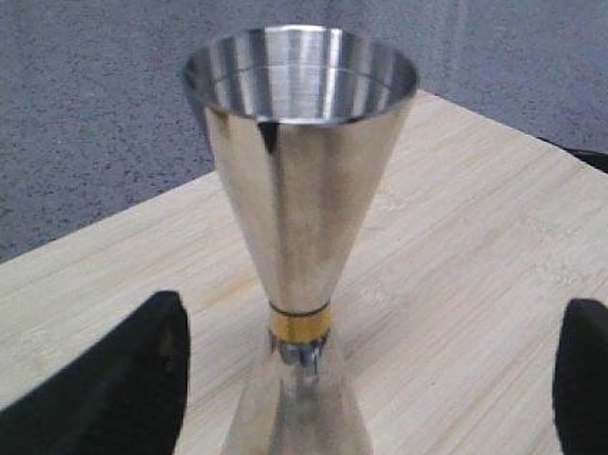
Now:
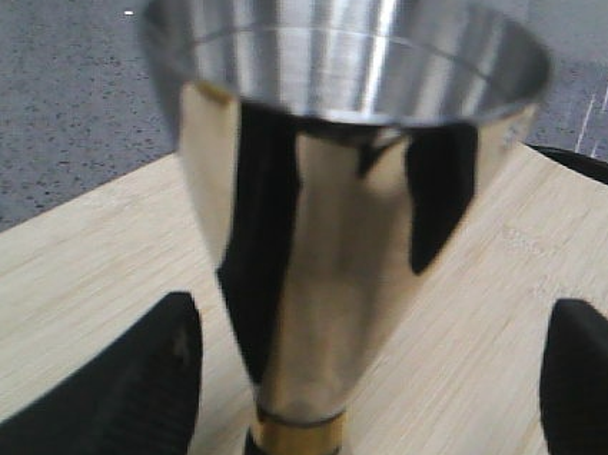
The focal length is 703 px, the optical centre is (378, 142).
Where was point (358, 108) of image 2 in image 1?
[321, 113]
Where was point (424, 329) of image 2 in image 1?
[436, 291]
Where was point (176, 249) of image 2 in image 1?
hidden
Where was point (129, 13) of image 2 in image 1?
hidden
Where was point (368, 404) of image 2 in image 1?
[382, 340]
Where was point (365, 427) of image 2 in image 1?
[377, 355]
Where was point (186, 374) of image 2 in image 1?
on the gripper
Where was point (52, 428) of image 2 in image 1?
on the gripper
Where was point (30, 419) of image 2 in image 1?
on the gripper
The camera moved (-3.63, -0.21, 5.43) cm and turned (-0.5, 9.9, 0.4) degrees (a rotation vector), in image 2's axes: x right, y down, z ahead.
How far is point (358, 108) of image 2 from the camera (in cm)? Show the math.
In image 1: (321, 113)
Lens distortion: small
Corrected for the turn = (321, 113) rotated by (0.5, -9.9, -0.4) degrees = (195, 107)
Parallax in x = 195 - 358 = -163 px
Pixels from centre = 195 - 378 = -183 px
Depth = (focal length × move right - pixels from centre × move ahead) / parallax = (703 × (-3.63) - (-183) × 5.43) / (-163) = (-2551.89 - (-993.69)) / (-163) = -1558.2 / (-163) = 9.6 cm
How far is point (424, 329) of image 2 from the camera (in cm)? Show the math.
In image 1: (436, 291)
Lens distortion: small
Corrected for the turn = (436, 291) rotated by (0.5, -9.9, -0.4) degrees = (315, 285)
Parallax in x = 315 - 424 = -109 px
Pixels from centre = 315 - 378 = -63 px
Depth = (focal length × move right - pixels from centre × move ahead) / parallax = (703 × (-3.63) - (-63) × 5.43) / (-109) = (-2551.89 - (-342.09)) / (-109) = -2209.8 / (-109) = 20.3 cm
